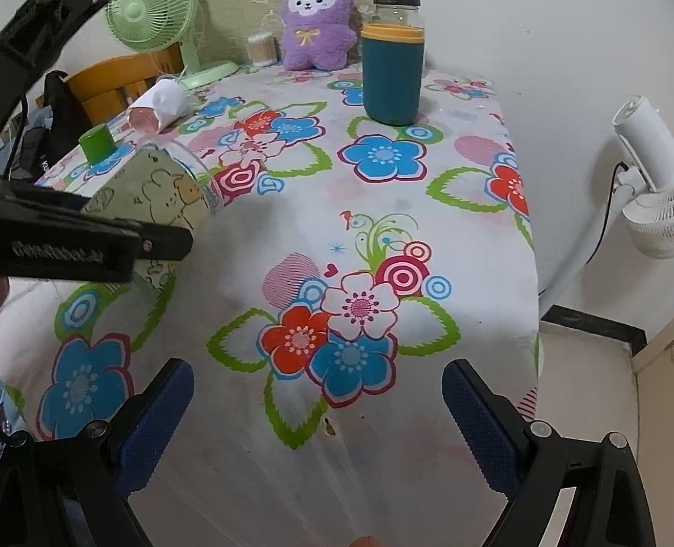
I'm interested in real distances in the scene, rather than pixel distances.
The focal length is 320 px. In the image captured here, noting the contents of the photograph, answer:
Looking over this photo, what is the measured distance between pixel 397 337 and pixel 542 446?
10.0cm

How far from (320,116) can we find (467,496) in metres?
0.371

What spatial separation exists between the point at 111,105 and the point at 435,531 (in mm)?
1235

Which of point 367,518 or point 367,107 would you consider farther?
point 367,107

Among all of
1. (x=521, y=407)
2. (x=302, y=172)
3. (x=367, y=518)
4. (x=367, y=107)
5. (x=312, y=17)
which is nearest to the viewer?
(x=367, y=518)

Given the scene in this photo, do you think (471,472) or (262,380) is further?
(262,380)

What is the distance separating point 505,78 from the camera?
0.470m

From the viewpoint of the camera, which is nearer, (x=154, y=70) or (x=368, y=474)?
(x=368, y=474)

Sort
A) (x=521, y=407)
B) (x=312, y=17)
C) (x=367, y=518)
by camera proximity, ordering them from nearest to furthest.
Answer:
(x=367, y=518), (x=521, y=407), (x=312, y=17)

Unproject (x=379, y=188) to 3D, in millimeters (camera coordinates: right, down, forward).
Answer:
(33, -66, 236)

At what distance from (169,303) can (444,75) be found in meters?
0.557

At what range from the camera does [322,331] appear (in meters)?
0.160

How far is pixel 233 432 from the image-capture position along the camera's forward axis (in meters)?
0.127

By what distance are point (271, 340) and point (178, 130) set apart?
1.164 feet

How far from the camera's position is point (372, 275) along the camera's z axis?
0.595 feet

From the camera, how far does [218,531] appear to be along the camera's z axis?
0.312ft

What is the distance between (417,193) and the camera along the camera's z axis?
0.230 meters

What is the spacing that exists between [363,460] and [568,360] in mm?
1122

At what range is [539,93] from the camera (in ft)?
1.508

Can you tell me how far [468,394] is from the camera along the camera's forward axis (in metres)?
0.091

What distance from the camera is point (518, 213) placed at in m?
0.214

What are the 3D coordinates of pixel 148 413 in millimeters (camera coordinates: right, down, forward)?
(-54, 41, 73)

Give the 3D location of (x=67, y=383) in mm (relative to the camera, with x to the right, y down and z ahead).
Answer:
(-172, 72, 138)
